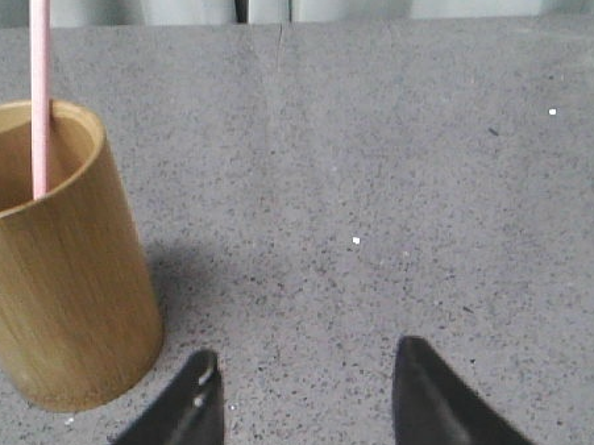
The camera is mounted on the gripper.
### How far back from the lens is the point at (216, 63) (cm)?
57.0

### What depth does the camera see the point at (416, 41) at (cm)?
58.4

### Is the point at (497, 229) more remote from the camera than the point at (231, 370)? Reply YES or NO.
YES.

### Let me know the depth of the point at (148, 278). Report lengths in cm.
32.2

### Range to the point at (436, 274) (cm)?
37.6

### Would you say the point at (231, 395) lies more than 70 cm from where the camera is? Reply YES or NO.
NO.

